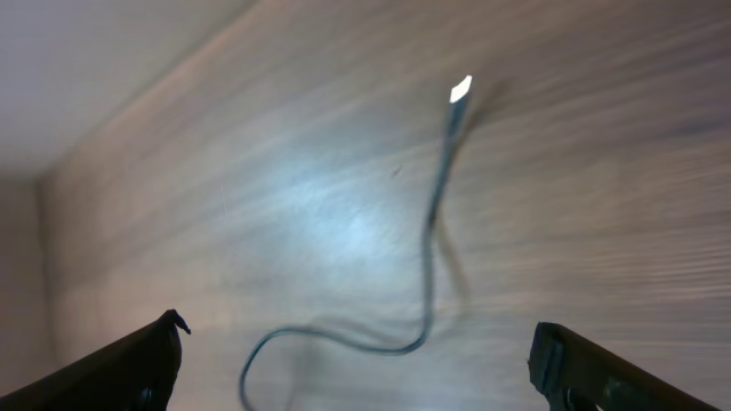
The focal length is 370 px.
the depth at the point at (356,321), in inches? 14.7
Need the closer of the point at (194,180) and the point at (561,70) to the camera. point at (561,70)
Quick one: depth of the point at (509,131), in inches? 11.5
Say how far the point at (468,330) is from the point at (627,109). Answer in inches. 8.0
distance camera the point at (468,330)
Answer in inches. 12.3
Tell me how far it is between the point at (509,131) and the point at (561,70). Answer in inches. 2.2
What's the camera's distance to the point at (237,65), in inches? 18.3
